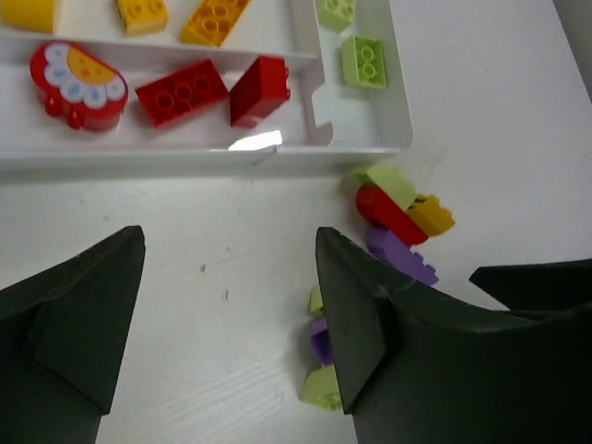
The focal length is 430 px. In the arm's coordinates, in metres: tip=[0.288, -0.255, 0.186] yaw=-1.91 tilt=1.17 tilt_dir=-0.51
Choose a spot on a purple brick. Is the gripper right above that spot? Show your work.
Purple brick: at (383, 243)
Going straight down, the gripper lands at: (156, 267)
Offset right in the picture ~ 0.179 m
Offset up in the picture ~ 0.022 m
Picture right, in the arm's axes = (cos(yaw), sin(yaw)) = (cos(-1.91), sin(-1.91)) = (-0.333, -0.943)
Picture up, in the arm's axes = (-sin(yaw), cos(yaw)) = (0.943, -0.333)
Move = offset right * picture right + offset up * picture up = 0.179 * (-0.333, -0.943) + 0.022 * (0.943, -0.333) = (-0.039, -0.176) m
New position = tip + move = (0.288, -0.255) + (-0.039, -0.176) = (0.249, -0.431) m
Length of the move = sqrt((-0.039)**2 + (-0.176)**2) = 0.180 m
Lined up (within 0.02 m)? 0.180 >= 0.02, so no
